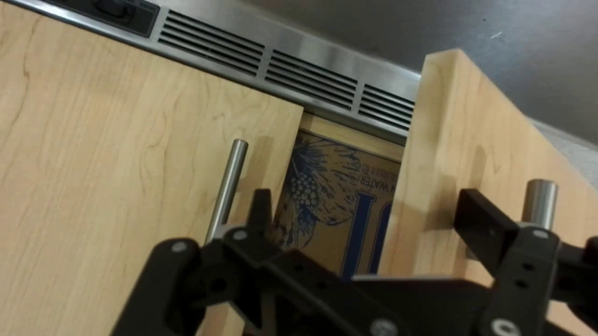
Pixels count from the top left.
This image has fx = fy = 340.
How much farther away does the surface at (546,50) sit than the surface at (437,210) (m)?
Behind the surface at (437,210), at a greater camera distance, sits the surface at (546,50), by 0.131 m.
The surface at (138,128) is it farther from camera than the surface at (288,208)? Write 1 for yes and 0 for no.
0
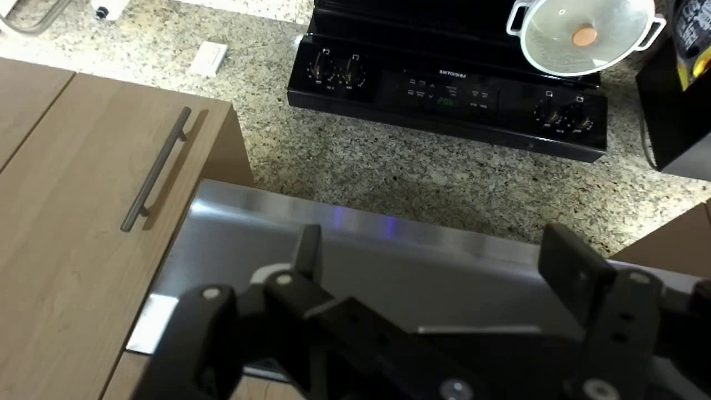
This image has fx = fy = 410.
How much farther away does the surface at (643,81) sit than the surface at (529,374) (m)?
Behind the surface at (529,374), at a greater camera distance, sits the surface at (643,81), by 1.039 m.
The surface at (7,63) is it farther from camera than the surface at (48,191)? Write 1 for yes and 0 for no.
1
